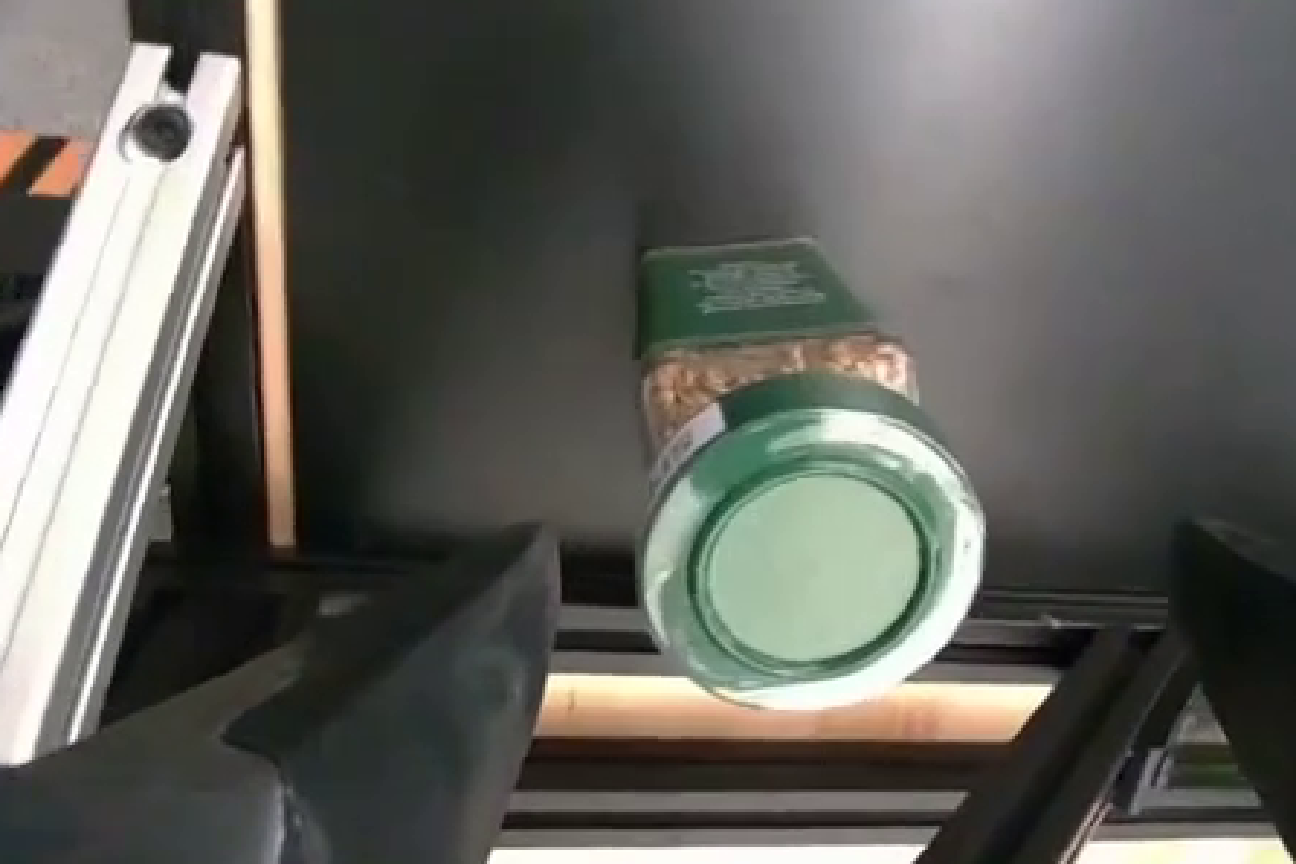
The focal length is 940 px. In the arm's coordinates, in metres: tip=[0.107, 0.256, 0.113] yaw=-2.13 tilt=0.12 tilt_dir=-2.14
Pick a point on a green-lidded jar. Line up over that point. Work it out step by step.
Green-lidded jar: pixel (810, 558)
Where the gripper would land: (862, 526)
Offset right in the picture ≈ -0.007 m
Offset up in the picture ≈ -0.004 m
Picture right, in the arm's axes = (cos(yaw), sin(yaw)) = (cos(-2.13), sin(-2.13)) = (-0.531, -0.848)
Picture up, in the arm's axes = (-sin(yaw), cos(yaw)) = (0.848, -0.531)
Move = offset right × picture right + offset up × picture up = -0.007 × (-0.531, -0.848) + (-0.004) × (0.848, -0.531) = (0.000, 0.008) m
Target = tip + move = (0.107, 0.256) + (0.000, 0.008) = (0.107, 0.264) m
Length of the move = √(0.000² + 0.008²) = 0.008 m
Already lined up (within 0.02 m)? 0.008 < 0.02, so yes
